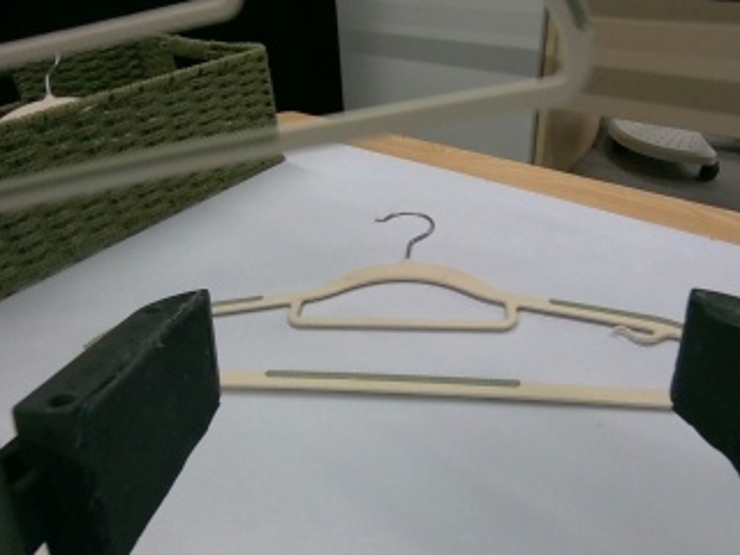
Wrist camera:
Q: How far is the spot at pixel <699, 230> from where the picture was taken?
A: 42.0 centimeters
Q: which one is more distant the spot at pixel <89, 262> or the spot at pixel <567, 426>
A: the spot at pixel <89, 262>
Q: Of the two, the spot at pixel <558, 163> and the spot at pixel <82, 253>, which is closest to the camera?
A: the spot at pixel <82, 253>
Q: Need depth of the spot at pixel <38, 116> from the camera.
A: 37.7 centimeters
Q: Quick one: depth of the spot at pixel <33, 156>?
A: 38.4 centimeters
